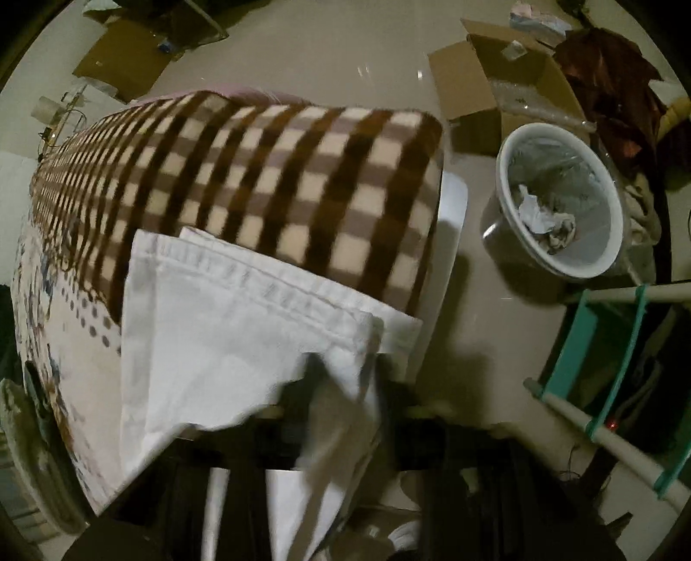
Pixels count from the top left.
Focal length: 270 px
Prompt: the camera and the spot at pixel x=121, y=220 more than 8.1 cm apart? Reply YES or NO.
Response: YES.

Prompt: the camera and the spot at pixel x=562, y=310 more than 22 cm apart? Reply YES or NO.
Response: YES.

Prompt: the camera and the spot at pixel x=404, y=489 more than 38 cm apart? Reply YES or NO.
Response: YES.

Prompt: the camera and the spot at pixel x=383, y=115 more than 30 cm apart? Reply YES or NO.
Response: NO.

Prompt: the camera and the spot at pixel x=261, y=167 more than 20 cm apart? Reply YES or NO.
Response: NO.

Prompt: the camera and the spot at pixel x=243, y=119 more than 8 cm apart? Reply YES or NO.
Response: YES.

